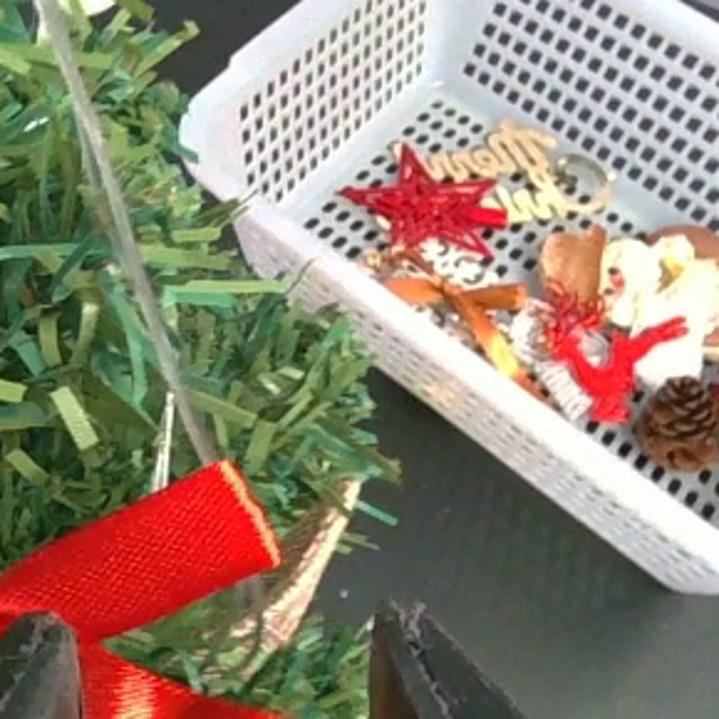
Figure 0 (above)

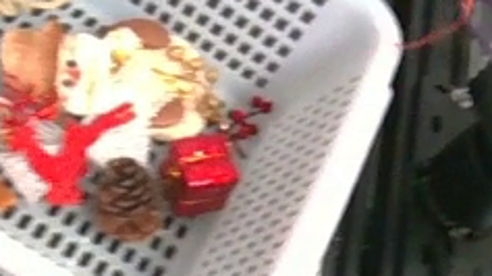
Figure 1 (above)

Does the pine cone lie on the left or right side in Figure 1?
Left
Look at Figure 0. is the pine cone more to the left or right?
Right
